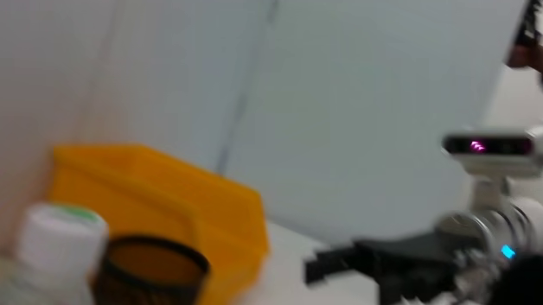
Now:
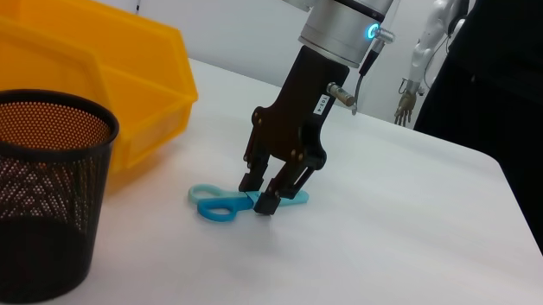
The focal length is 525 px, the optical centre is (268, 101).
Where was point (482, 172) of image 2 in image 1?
out of view
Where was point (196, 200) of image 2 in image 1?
out of view
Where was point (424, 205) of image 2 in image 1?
out of view
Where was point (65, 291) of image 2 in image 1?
out of view
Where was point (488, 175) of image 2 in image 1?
out of view
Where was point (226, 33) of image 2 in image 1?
[294, 196]
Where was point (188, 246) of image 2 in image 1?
out of view
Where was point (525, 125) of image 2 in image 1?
out of view
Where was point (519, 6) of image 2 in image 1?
out of view
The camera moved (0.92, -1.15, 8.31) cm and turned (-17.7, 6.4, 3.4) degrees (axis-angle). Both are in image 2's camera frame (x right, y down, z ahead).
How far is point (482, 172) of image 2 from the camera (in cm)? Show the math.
In image 1: out of view, so can't triangulate
Estimated depth ≈ 71.3 cm
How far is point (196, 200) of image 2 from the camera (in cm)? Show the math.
In image 1: out of view, so can't triangulate
Estimated depth ≈ 45.7 cm
